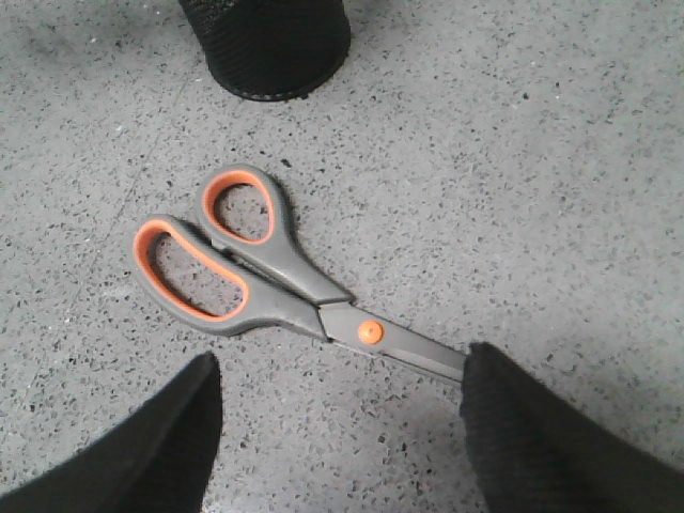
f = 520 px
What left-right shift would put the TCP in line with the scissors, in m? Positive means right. -0.024
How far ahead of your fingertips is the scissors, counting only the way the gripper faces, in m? 0.107
